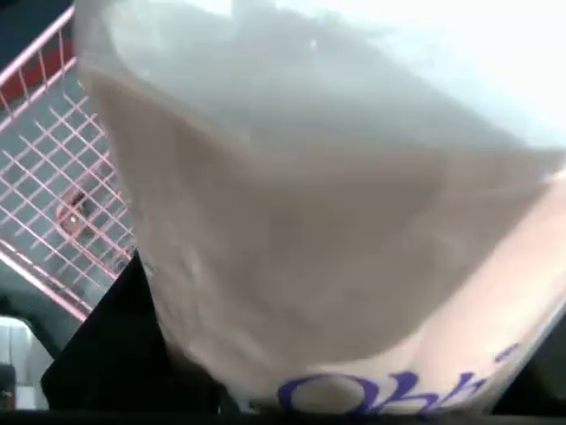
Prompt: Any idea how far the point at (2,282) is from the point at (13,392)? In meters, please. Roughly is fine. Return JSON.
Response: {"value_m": 0.29}

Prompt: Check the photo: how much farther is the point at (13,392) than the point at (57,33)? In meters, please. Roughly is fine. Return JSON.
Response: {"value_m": 0.35}

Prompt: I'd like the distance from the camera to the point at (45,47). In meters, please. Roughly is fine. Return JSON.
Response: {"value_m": 0.41}

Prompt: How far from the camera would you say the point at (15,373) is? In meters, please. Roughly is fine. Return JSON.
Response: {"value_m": 0.77}

